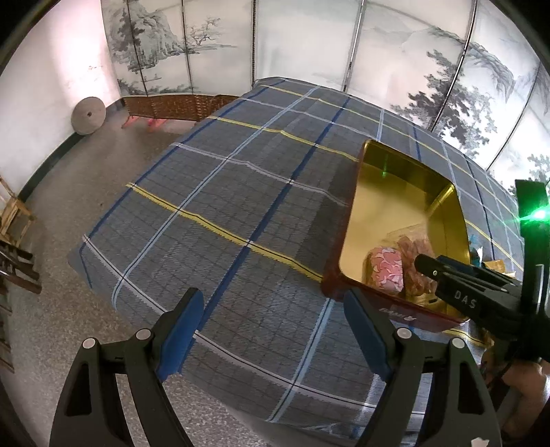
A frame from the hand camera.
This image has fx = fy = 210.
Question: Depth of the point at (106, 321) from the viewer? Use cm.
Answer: ~67.5 centimeters.

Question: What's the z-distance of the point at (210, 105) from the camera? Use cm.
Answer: ~120.4 centimeters.

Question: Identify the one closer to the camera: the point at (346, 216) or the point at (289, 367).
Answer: The point at (289, 367).

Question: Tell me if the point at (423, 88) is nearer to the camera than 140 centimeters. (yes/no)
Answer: Yes.

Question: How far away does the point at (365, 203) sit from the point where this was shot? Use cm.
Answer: ~27.1 centimeters.

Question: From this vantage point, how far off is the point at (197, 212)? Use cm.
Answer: ~24.4 centimeters.

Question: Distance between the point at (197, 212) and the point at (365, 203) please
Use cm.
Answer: ~22.0 centimeters.

